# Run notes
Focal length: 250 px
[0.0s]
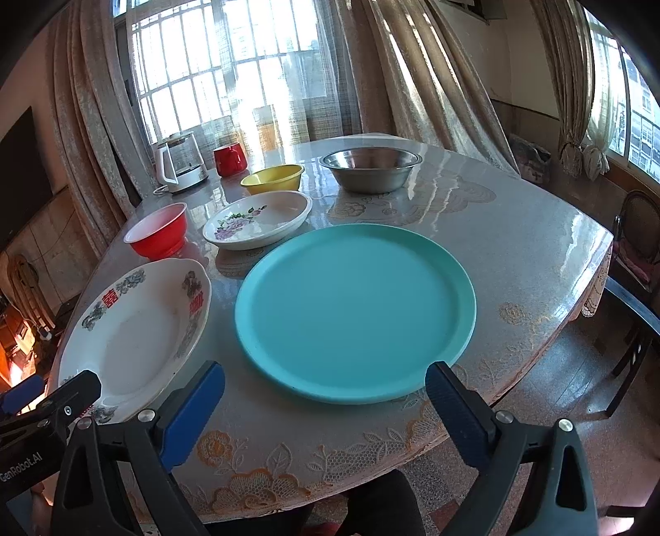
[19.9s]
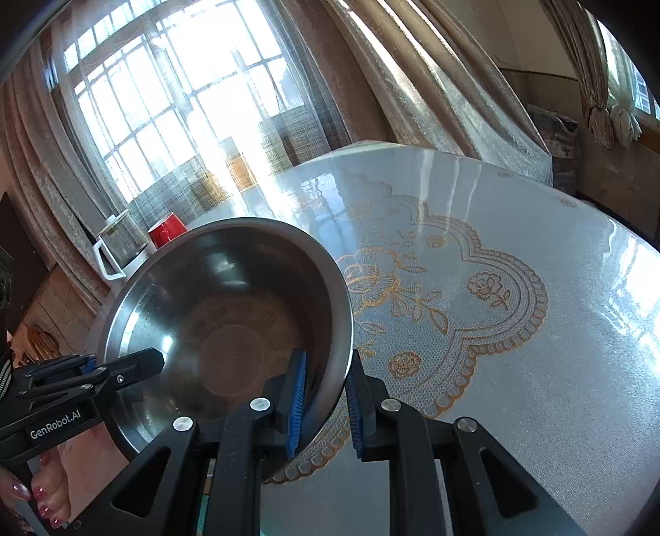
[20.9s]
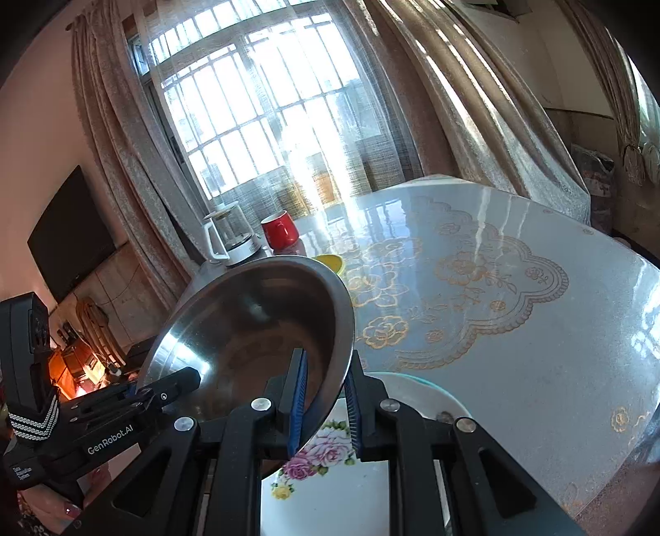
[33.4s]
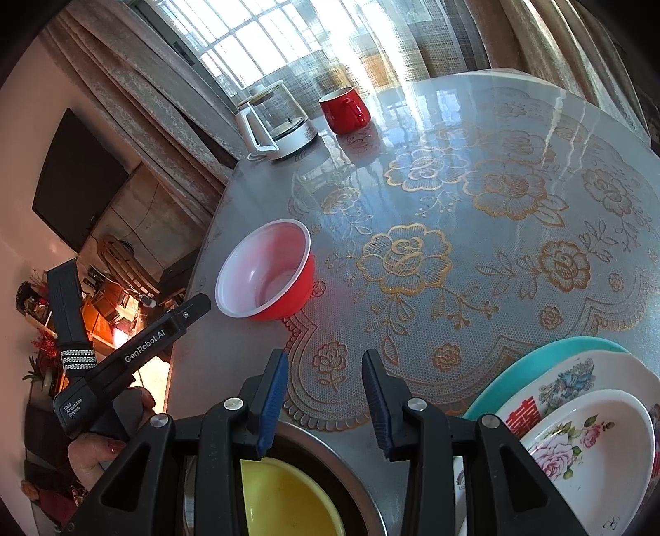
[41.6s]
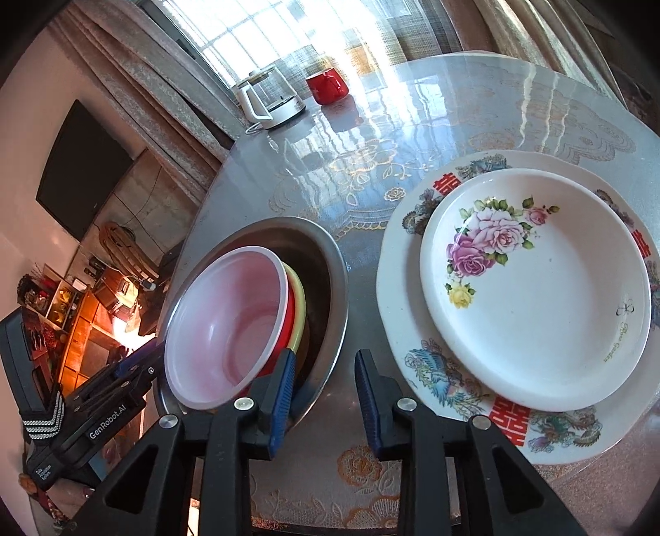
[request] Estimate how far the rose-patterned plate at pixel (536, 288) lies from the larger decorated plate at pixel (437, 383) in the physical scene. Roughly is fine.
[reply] About 0.08 m
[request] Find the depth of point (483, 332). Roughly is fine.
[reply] About 0.11 m
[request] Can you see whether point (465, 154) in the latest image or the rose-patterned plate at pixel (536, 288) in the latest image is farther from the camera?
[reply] Point (465, 154) in the latest image
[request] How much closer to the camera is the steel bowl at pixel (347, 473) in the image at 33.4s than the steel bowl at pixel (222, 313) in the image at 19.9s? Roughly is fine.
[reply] 0.07 m
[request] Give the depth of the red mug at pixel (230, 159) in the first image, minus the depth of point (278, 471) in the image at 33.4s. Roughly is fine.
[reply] 0.45 m
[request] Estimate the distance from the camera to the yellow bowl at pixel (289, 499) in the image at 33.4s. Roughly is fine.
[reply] About 0.14 m
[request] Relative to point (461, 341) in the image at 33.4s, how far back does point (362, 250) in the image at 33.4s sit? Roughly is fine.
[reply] About 0.09 m
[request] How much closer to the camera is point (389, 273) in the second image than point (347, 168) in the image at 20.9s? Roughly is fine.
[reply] 0.83 m
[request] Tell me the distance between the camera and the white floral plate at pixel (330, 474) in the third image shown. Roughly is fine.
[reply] About 0.16 m
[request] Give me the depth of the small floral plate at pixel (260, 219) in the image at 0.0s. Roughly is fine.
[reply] About 0.35 m
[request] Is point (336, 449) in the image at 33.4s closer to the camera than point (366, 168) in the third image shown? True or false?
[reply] True
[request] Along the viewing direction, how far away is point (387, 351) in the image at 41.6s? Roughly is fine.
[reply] About 0.15 m
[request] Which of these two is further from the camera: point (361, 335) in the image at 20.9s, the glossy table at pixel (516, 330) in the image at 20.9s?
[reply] Point (361, 335) in the image at 20.9s
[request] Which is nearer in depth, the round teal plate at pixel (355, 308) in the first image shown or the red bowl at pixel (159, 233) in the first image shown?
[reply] The round teal plate
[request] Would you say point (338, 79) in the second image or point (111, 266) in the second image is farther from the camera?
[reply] Point (338, 79) in the second image
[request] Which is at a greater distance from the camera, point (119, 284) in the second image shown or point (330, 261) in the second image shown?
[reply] Point (119, 284) in the second image shown
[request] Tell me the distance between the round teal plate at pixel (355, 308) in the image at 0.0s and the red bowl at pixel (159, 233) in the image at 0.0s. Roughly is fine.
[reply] About 0.27 m
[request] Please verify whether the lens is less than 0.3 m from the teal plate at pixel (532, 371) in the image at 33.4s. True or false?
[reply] True
